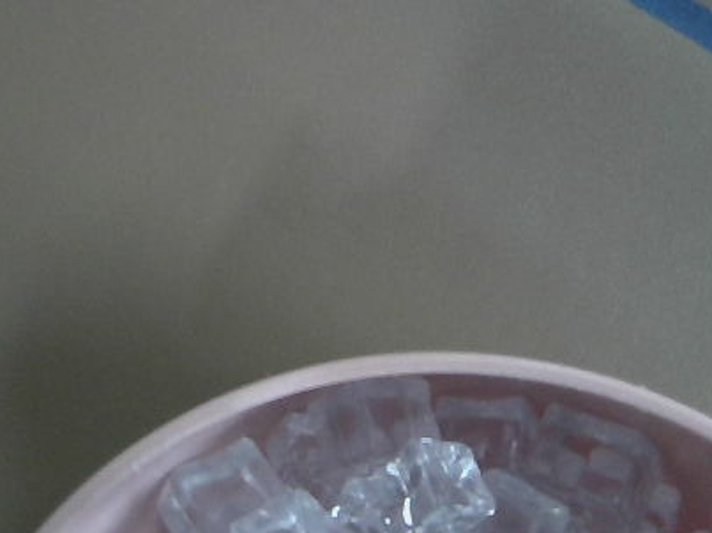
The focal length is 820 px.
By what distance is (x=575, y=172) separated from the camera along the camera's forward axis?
0.24m

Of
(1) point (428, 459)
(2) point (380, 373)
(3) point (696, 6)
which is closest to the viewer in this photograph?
(2) point (380, 373)

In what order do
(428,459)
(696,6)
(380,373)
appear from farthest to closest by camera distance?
(696,6)
(428,459)
(380,373)

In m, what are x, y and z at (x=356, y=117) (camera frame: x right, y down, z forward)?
(0.000, -0.045, 0.244)

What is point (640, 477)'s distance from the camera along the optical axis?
20.1 centimetres

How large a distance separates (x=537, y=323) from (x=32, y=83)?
17.0 cm

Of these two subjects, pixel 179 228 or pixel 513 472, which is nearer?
pixel 513 472

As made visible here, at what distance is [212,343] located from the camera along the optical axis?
0.25m

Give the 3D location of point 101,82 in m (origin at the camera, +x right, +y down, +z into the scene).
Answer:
(-0.078, -0.056, 0.244)

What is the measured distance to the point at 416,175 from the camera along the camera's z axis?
9.65 inches

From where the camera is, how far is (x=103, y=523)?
188 millimetres

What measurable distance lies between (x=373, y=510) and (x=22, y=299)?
12.8 centimetres

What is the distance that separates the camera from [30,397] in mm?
251

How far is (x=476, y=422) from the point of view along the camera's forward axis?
0.683 ft

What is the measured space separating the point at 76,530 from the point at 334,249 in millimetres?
111

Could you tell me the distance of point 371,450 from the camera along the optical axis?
0.20m

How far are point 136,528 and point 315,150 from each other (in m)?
0.12

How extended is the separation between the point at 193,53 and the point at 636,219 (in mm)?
141

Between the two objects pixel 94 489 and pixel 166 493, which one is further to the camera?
pixel 166 493

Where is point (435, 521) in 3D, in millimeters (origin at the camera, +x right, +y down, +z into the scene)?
(18, 59, 195)

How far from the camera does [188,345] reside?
0.25 metres

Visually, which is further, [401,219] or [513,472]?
[401,219]

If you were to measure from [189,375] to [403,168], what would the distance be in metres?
0.09
